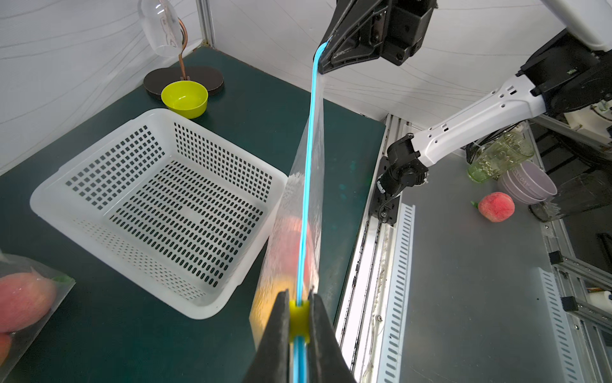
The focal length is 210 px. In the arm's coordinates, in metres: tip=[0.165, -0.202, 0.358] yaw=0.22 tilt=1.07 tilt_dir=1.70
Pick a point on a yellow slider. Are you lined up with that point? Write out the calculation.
Yellow slider: pixel (298, 319)
Going straight down, the gripper lands at: (302, 306)
Error right in the picture ≈ -0.003 m
Error up in the picture ≈ -0.005 m
Picture right, in the arm's axes = (cos(yaw), sin(yaw)) = (cos(0.22), sin(0.22)) = (0.976, 0.218)
Picture up, in the arm's axes = (-sin(yaw), cos(yaw)) = (-0.218, 0.976)
Move = error right * picture right + error up * picture up = -0.003 * (0.976, 0.218) + (-0.005) * (-0.218, 0.976) = (-0.002, -0.006) m
New position = tip + move = (0.165, -0.202) + (-0.002, -0.006) = (0.163, -0.208) m
Distance to move = sqrt((-0.002)^2 + (-0.006)^2) = 0.006 m
Lined up (within 0.02 m)? 0.006 < 0.02, so yes
